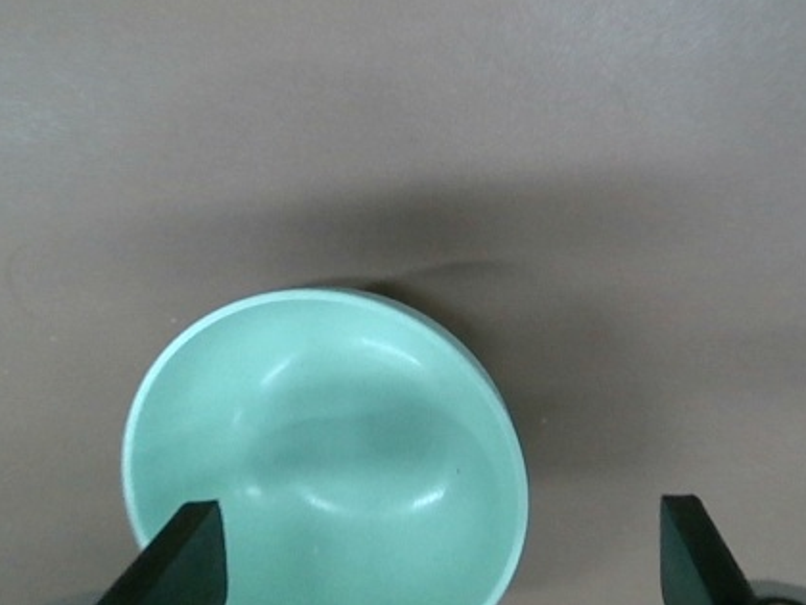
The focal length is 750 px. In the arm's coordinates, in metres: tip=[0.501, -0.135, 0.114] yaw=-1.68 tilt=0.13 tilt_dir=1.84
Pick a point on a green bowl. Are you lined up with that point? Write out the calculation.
Green bowl: at (348, 438)
Where the gripper would land: (480, 400)
Error right in the picture ≈ -0.057 m
Error up in the picture ≈ -0.034 m
Picture right, in the arm's axes = (cos(yaw), sin(yaw)) = (cos(-1.68), sin(-1.68)) = (-0.109, -0.994)
Picture up, in the arm's axes = (-sin(yaw), cos(yaw)) = (0.994, -0.109)
Move = error right × picture right + error up × picture up = -0.057 × (-0.109, -0.994) + (-0.034) × (0.994, -0.109) = (-0.028, 0.060) m
Goal = tip + move = (0.501, -0.135) + (-0.028, 0.060) = (0.473, -0.075) m
Length of the move = √((-0.028)² + 0.060²) = 0.066 m
Lined up (within 0.02 m)? 0.066 ≥ 0.02, so no
